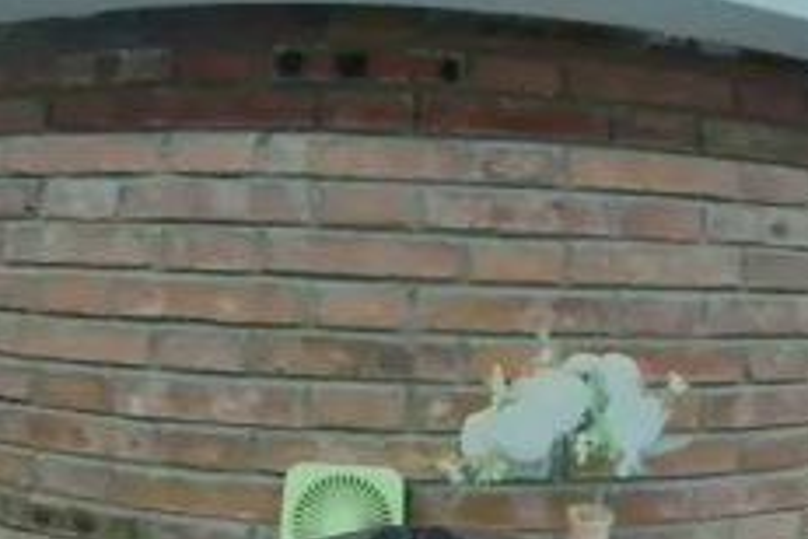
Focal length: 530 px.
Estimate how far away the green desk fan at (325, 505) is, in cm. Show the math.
True size ≈ 13.5 cm
Edge pixels: (281, 505), (404, 505)
Size in pixels = 404 - 281 = 123 px
Distance = focal length × true size / size in pixels = 530 × 13.5 / 123 = 58.2 cm
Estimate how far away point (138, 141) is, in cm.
61.1
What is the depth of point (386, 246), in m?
0.61
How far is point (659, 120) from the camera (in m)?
0.62
